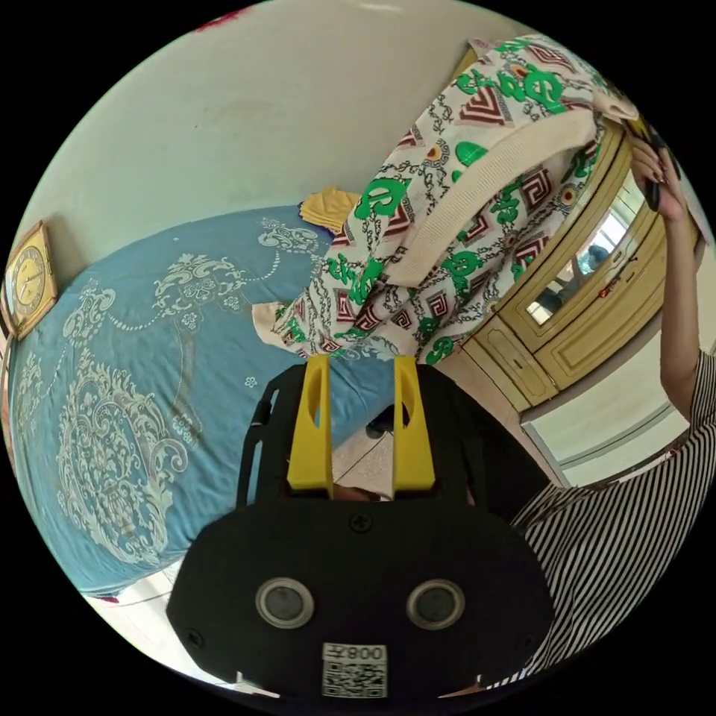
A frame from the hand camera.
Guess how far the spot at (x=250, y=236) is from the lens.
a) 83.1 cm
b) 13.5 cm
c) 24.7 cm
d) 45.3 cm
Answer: a
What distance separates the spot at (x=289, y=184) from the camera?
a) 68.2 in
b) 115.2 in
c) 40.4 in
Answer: c
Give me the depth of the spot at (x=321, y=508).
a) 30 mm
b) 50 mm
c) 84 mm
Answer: b
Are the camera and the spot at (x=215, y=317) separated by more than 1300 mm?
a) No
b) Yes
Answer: a
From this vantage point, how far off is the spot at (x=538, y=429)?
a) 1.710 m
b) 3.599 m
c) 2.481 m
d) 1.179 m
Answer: a
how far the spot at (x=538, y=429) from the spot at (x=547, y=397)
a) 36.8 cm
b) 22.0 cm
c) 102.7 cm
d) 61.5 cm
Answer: a
